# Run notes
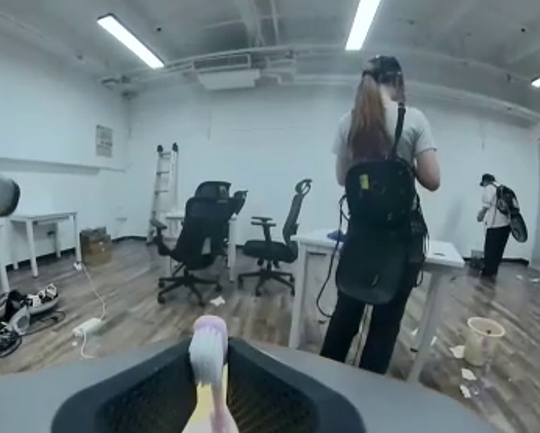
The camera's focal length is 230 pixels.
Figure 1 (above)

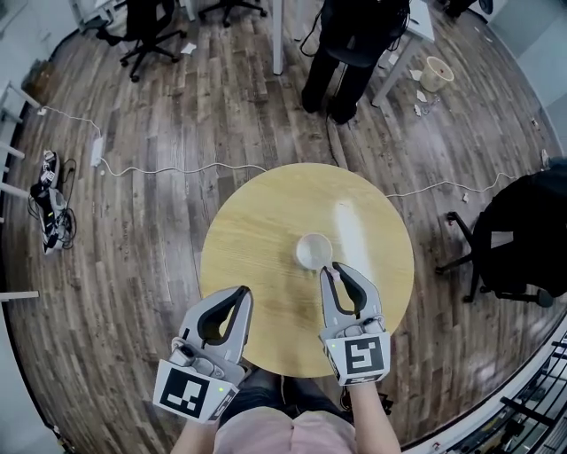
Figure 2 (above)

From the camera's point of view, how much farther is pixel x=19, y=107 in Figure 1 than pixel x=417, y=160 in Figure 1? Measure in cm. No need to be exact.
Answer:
93 centimeters
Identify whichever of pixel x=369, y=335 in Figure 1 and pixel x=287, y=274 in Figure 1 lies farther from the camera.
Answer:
pixel x=287, y=274 in Figure 1
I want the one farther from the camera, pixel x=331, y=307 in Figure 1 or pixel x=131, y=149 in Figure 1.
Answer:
pixel x=131, y=149 in Figure 1
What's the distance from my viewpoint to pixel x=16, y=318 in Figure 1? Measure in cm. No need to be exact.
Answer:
94 centimeters
